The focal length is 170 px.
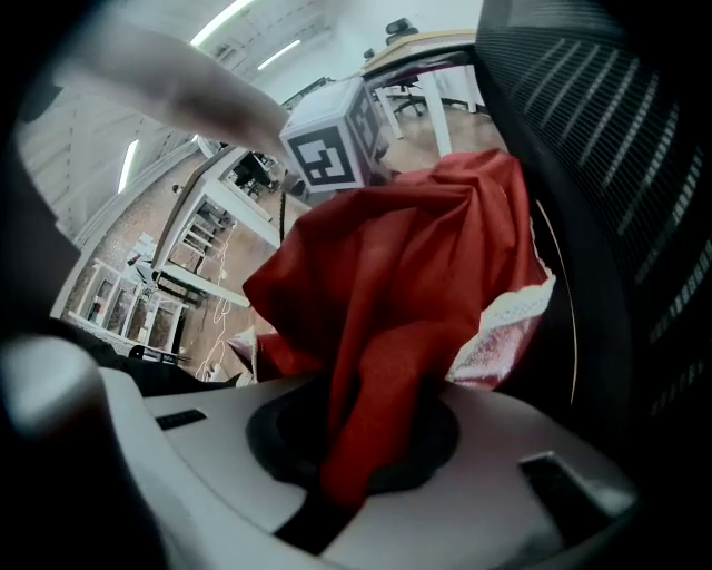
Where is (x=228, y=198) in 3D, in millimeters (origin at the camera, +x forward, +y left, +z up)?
(505, 484, 315)

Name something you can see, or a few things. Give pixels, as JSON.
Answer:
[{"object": "tablecloth", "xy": [412, 257]}]

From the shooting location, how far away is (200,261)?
10.746ft

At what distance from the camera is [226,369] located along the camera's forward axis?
120.6 centimetres

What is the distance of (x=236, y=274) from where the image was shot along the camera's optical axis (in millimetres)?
1756

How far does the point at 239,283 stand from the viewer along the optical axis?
161.7 centimetres

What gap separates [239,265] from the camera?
1817 mm

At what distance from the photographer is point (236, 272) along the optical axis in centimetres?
178.5

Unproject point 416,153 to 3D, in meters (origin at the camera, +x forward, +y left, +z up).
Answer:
(1.261, -0.553, 1.179)

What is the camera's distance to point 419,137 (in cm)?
138.8

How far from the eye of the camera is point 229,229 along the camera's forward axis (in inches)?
116.78
